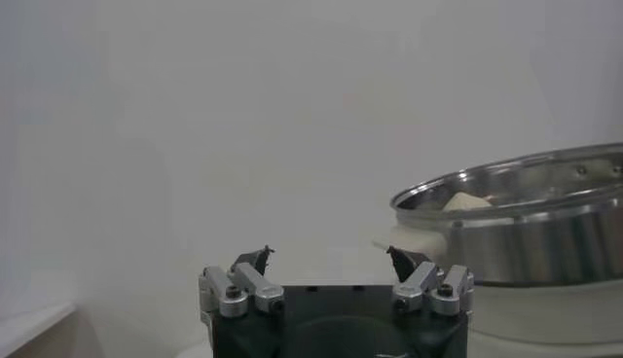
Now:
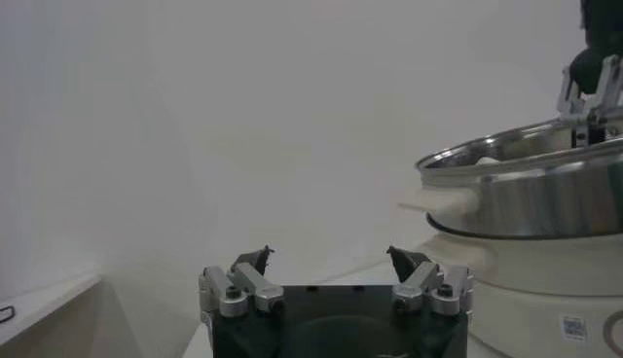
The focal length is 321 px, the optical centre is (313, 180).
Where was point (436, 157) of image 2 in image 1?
[412, 191]
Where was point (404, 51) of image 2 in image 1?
[386, 79]
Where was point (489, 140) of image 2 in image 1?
[463, 174]
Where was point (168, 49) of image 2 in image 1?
[151, 76]
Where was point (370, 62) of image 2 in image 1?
[353, 90]
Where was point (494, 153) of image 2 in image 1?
[469, 187]
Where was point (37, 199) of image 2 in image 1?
[11, 227]
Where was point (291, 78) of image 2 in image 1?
[274, 105]
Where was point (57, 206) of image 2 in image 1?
[33, 234]
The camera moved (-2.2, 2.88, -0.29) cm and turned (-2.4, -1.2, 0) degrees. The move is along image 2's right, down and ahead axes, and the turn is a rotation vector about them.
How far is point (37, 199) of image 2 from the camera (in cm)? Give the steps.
Same point in image 1: (11, 227)
Lens distortion: small
With the camera's turn undone = (11, 227) rotated by (2.4, 1.2, 0) degrees = (25, 213)
Shift in y = 213 − 199 = 14 px
Pixels from centre = 213 − 180 = 33 px
Depth = (focal length × move down − pixels from centre × move ahead) / shift = (321 × 2.88 − 33 × (-0.29)) / 14 = (924.48 − (-9.57)) / 14 = 934.05 / 14 = 66.7 cm
